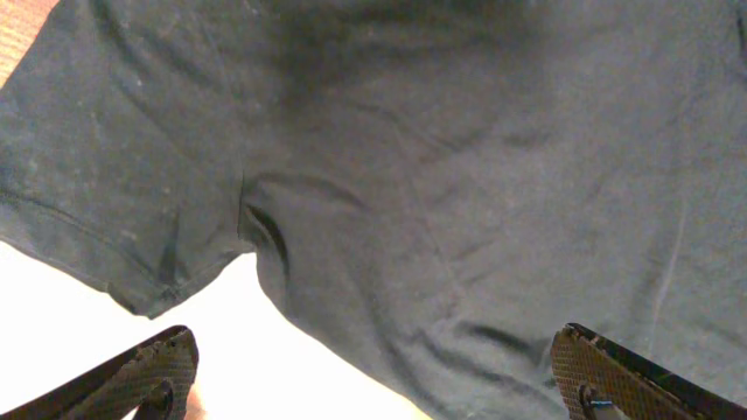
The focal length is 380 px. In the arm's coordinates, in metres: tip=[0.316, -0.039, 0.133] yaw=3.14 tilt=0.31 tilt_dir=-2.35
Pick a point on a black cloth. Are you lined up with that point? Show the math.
Black cloth: at (465, 158)
Where the gripper would land: (324, 210)
Error right in the picture: about 0.090 m
Error up in the picture: about 0.031 m
Picture right, in the arm's axes = (cos(yaw), sin(yaw)) = (cos(3.14), sin(3.14)) = (-1.000, 0.002)
Picture up, in the arm's axes = (-sin(yaw), cos(yaw)) = (-0.002, -1.000)
Move = error right * picture right + error up * picture up = 0.090 * (-1.000, 0.002) + 0.031 * (-0.002, -1.000) = (-0.090, -0.031) m
Goal = tip + move = (0.316, -0.039) + (-0.090, -0.031) = (0.226, -0.070) m
Distance to move = sqrt((-0.090)^2 + (-0.031)^2) = 0.095 m
Lined up (within 0.02 m)? 0.095 >= 0.02, so no
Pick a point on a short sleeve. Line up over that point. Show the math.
Short sleeve: at (120, 175)
Where the gripper would land: (324, 210)
Error right in the picture: about -0.110 m
Error up in the picture: about 0.024 m
Picture right, in the arm's axes = (cos(yaw), sin(yaw)) = (cos(3.14), sin(3.14)) = (-1.000, 0.002)
Picture up, in the arm's axes = (-sin(yaw), cos(yaw)) = (-0.002, -1.000)
Move = error right * picture right + error up * picture up = -0.110 * (-1.000, 0.002) + 0.024 * (-0.002, -1.000) = (0.110, -0.024) m
Goal = tip + move = (0.316, -0.039) + (0.110, -0.024) = (0.426, -0.063) m
Distance to move = sqrt(0.110^2 + (-0.024)^2) = 0.113 m
Lined up before the move (within 0.02 m)? 0.113 >= 0.02, so no
